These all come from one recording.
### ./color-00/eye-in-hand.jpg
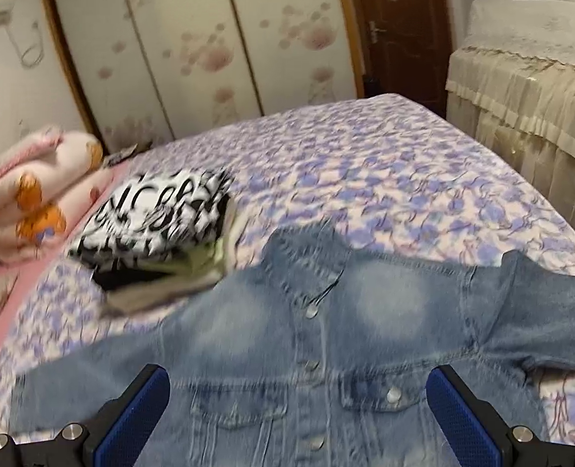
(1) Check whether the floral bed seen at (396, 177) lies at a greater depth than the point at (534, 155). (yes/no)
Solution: no
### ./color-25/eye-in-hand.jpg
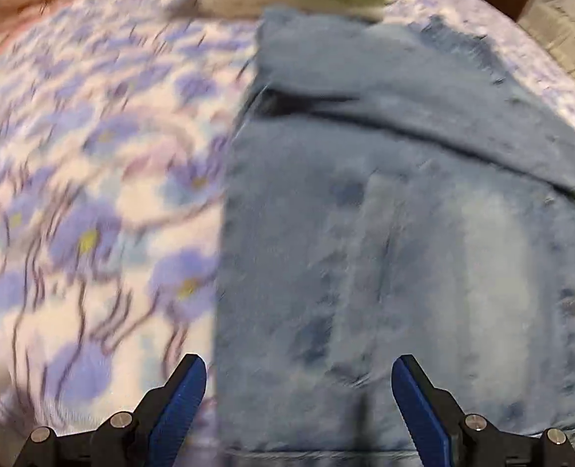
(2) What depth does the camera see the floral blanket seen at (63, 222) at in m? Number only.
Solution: 0.16
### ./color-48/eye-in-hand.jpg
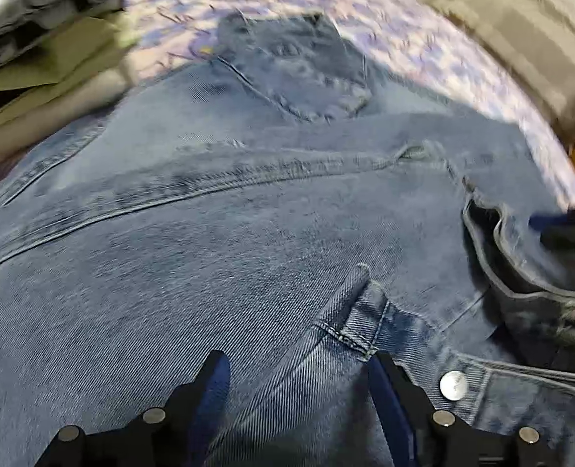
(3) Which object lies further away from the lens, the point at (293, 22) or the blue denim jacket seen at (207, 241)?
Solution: point at (293, 22)
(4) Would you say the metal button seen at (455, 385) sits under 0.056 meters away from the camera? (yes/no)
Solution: no
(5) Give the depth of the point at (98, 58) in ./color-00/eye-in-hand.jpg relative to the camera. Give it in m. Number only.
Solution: 1.75
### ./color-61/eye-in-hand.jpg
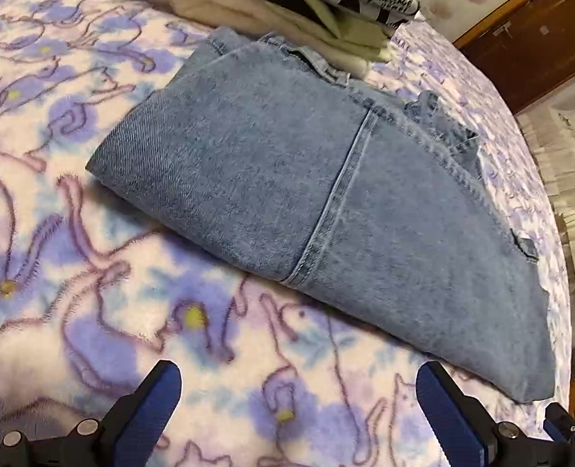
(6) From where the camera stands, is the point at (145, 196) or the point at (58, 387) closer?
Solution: point at (58, 387)
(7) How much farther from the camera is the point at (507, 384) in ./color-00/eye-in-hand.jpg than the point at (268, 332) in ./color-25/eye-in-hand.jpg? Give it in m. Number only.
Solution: 0.13
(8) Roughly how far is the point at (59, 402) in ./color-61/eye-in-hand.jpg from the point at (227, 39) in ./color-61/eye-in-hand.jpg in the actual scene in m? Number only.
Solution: 0.29
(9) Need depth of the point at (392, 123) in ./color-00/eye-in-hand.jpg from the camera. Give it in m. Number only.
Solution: 1.04
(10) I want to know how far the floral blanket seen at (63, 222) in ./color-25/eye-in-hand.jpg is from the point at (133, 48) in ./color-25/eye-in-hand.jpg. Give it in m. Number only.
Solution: 0.26
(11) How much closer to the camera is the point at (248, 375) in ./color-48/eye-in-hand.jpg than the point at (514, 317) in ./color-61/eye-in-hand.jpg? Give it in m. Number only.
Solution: 0.18
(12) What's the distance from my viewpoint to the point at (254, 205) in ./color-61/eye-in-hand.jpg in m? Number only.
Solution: 0.18
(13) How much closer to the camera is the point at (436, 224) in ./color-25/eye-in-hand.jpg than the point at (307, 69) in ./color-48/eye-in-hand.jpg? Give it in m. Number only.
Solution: 0.09
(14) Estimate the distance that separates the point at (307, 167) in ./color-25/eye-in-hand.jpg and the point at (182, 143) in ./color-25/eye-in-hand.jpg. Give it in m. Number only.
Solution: 0.09
